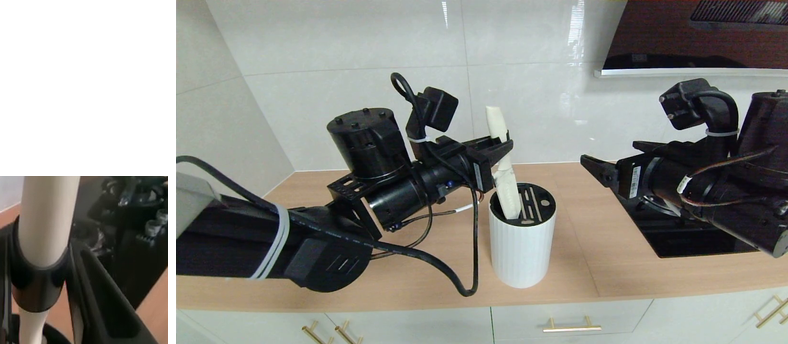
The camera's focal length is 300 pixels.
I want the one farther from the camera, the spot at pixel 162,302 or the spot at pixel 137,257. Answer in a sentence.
Depth comparison of the spot at pixel 162,302 and the spot at pixel 137,257: the farther is the spot at pixel 137,257.

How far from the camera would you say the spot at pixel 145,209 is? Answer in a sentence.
From the viewpoint of this photo, the spot at pixel 145,209 is 98.8 cm away.

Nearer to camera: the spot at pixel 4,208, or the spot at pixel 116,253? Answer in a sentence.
Comparing the spot at pixel 4,208 with the spot at pixel 116,253, the nearer to the camera is the spot at pixel 116,253.

